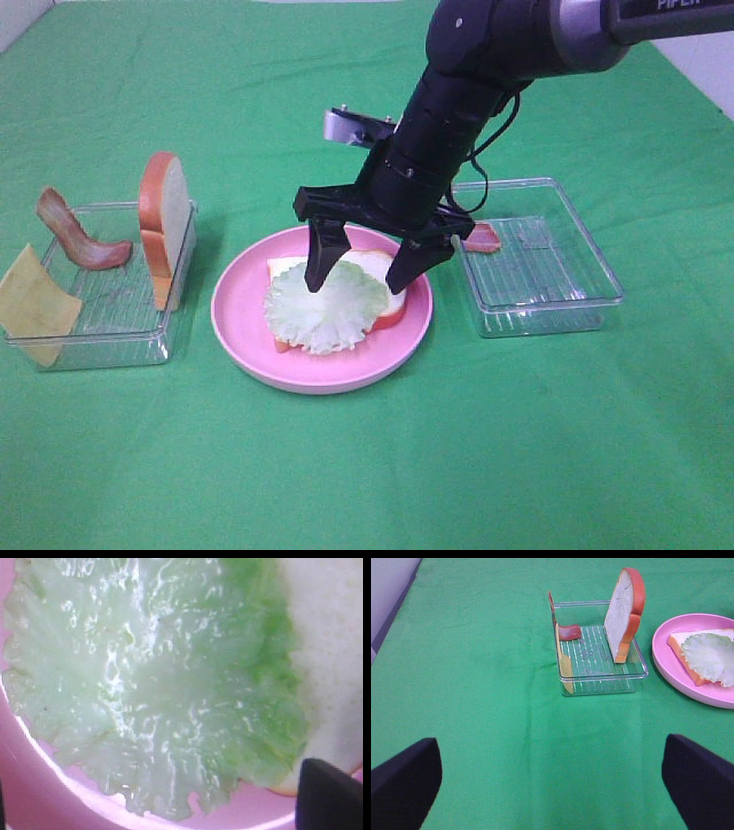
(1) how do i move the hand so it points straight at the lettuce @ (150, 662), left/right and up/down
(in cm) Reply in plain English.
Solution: Needs 0.4 centimetres right and 2.4 centimetres up to point at the lettuce @ (150, 662).
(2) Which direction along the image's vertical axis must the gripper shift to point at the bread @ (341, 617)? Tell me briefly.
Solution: Should be up.
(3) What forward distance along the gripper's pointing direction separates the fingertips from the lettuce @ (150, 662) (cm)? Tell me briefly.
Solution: Roughly 4.4 centimetres ahead of the tips.
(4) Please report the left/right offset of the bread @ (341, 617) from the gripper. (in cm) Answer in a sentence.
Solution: It's 5.6 centimetres right.
